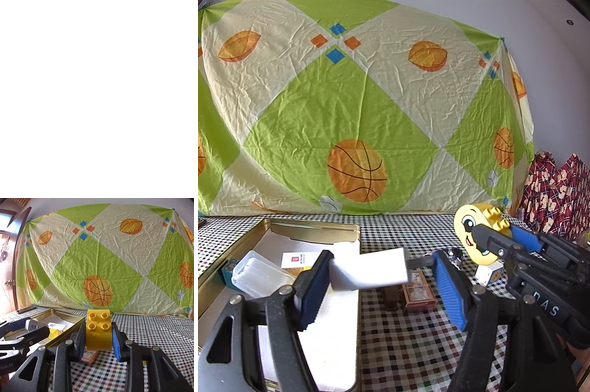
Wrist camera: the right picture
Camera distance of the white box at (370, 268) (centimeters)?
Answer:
Looks like 9.6 centimeters.
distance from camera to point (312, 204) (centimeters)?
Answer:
It's 45.5 centimeters away.
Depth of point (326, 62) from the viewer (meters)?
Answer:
About 0.351 meters from the camera.
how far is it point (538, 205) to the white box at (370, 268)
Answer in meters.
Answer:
~0.894 meters
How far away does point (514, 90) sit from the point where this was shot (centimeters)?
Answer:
It's 58.2 centimeters away.
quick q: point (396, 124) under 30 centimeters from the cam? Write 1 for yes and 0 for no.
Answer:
0
